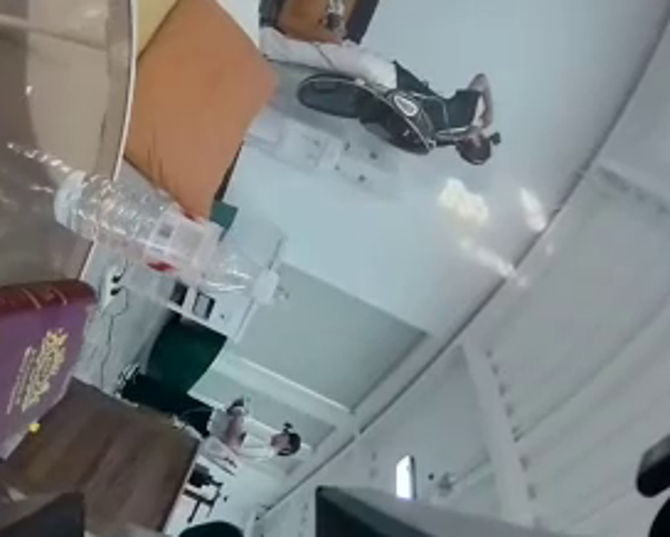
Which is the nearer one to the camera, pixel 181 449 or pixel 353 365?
pixel 181 449

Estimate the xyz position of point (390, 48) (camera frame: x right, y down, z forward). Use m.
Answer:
(0.499, -1.675, 2.802)

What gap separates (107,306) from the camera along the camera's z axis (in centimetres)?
167.4

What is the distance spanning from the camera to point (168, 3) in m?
0.738

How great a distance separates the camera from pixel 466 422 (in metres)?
3.276

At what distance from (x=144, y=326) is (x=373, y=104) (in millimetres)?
2322

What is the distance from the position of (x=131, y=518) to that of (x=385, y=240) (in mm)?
3002

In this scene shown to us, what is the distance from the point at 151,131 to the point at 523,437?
309.1 cm

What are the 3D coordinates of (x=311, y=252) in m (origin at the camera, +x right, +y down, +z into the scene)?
(-0.213, -0.152, 3.560)

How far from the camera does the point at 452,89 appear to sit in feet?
9.597

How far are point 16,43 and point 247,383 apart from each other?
4.647 meters

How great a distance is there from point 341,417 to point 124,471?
159.46 inches

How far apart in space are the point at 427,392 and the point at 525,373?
1.264m

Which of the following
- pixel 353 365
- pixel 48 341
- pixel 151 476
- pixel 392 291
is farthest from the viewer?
pixel 353 365

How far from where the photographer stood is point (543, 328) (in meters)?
3.123

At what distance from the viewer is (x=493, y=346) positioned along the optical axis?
141.20 inches

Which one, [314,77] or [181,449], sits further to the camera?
[314,77]

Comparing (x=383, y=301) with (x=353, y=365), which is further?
(x=353, y=365)

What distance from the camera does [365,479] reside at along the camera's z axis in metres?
4.088

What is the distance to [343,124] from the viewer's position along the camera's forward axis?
2.905m

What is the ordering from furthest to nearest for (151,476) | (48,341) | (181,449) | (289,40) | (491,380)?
(491,380), (289,40), (181,449), (151,476), (48,341)

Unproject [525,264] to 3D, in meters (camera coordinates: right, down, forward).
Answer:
(1.734, -0.055, 3.465)

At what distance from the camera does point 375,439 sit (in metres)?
4.387
